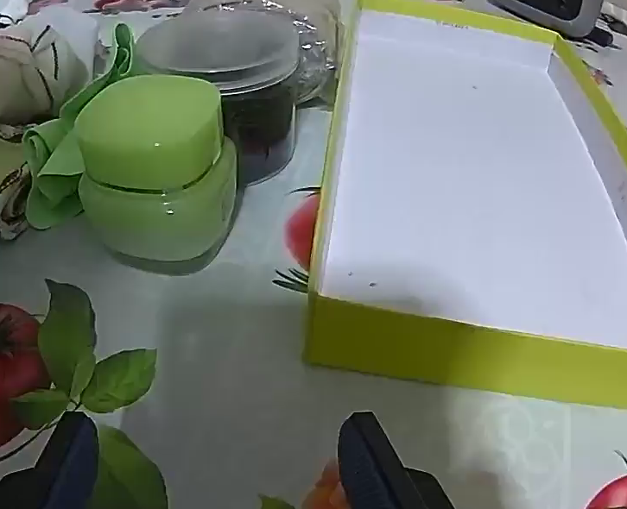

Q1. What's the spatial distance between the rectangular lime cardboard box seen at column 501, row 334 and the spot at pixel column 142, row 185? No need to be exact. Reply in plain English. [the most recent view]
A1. Around 12cm.

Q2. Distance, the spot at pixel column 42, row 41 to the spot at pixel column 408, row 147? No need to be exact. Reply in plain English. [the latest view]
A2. Looks like 18cm.

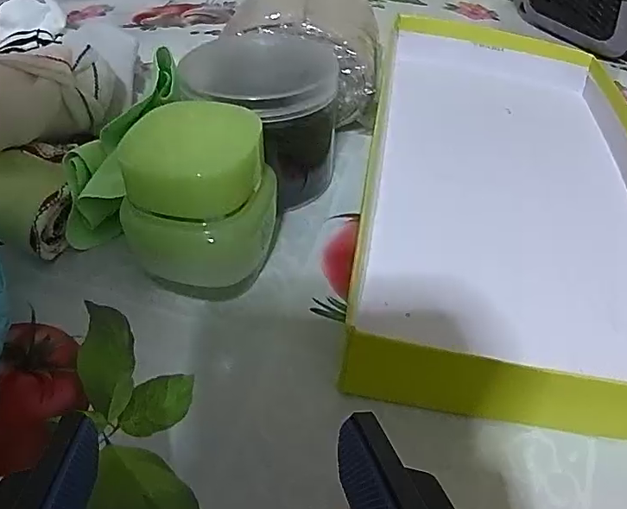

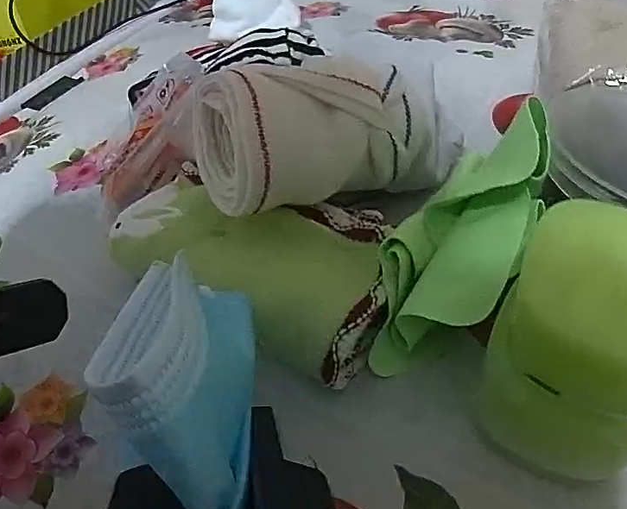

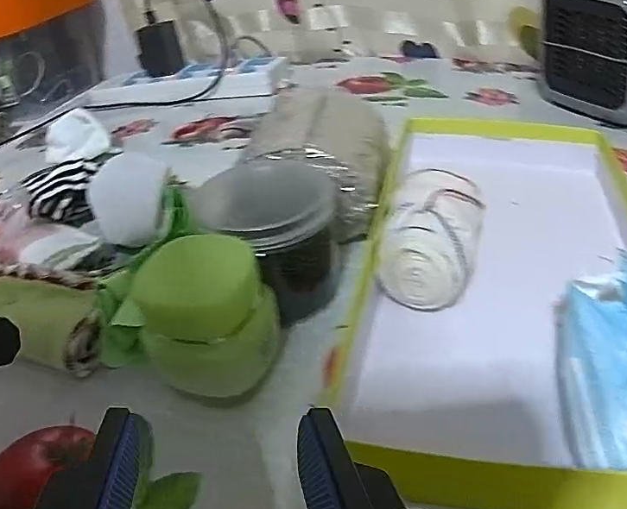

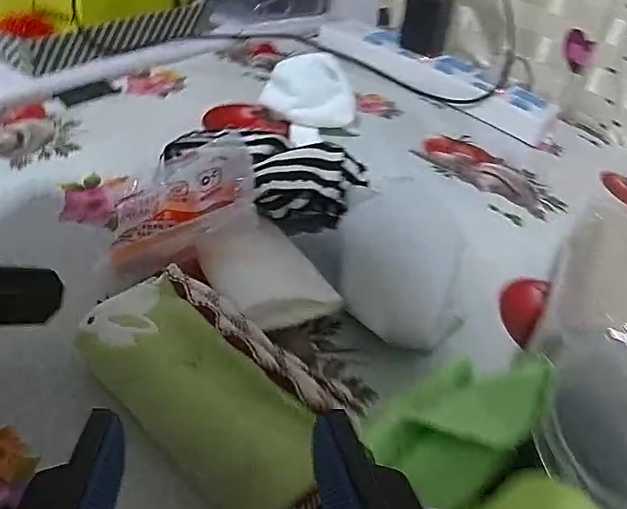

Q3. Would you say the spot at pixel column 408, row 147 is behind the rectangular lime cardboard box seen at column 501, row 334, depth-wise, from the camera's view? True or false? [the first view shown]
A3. true

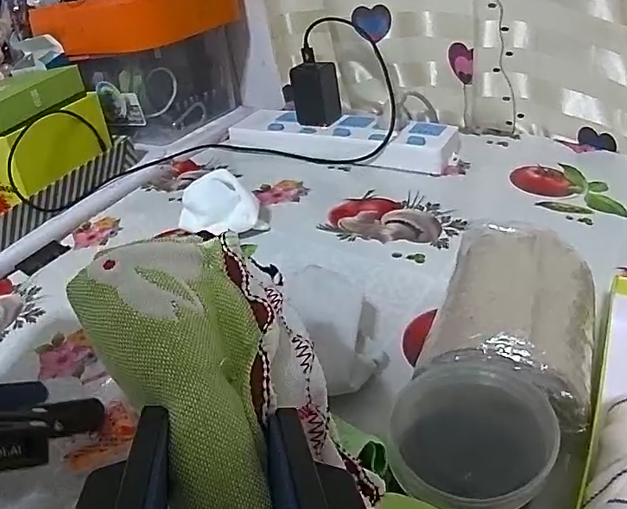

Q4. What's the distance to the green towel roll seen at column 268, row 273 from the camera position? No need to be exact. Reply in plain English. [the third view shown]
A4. Approximately 16cm.

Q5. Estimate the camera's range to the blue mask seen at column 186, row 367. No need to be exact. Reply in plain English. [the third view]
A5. 9cm, roughly.

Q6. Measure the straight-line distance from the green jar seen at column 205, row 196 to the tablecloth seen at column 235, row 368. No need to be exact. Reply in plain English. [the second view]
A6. It's about 6cm.

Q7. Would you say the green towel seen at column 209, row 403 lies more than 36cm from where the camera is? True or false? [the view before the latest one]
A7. false

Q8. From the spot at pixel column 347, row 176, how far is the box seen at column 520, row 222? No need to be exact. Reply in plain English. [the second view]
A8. Approximately 9cm.

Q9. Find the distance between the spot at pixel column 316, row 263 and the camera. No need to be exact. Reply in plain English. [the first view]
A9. The spot at pixel column 316, row 263 sits about 15cm away.

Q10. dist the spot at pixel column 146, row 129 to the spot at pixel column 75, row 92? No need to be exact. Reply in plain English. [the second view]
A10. I get 7cm.

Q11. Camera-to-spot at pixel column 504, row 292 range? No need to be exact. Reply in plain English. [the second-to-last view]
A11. It's roughly 28cm from the lens.

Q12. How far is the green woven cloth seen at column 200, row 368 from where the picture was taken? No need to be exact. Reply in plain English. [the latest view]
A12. Depth: 11cm.

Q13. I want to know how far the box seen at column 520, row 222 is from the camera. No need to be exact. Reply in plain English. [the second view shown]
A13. I'd estimate 24cm.

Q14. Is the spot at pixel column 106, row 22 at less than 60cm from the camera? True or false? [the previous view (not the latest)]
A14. true

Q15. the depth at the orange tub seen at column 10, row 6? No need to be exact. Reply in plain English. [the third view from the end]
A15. Close to 56cm.

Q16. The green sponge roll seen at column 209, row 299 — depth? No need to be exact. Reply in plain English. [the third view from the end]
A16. 19cm from the camera.

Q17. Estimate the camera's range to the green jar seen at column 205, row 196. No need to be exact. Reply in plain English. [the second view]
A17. I'd say 16cm.

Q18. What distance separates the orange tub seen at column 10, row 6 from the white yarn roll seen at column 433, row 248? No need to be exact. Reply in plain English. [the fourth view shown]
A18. Around 64cm.

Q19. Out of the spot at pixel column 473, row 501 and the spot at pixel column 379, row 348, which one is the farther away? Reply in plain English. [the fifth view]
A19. The spot at pixel column 379, row 348 is further away.

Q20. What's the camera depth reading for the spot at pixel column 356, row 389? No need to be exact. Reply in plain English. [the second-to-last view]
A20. 21cm.

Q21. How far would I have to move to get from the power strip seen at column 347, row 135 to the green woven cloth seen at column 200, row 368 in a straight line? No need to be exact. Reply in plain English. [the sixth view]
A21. Somewhere around 46cm.

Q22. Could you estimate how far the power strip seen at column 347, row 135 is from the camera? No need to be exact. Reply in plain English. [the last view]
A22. 54cm from the camera.

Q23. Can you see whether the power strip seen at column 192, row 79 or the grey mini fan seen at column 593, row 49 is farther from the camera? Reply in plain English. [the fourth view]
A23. The power strip, I'd say.

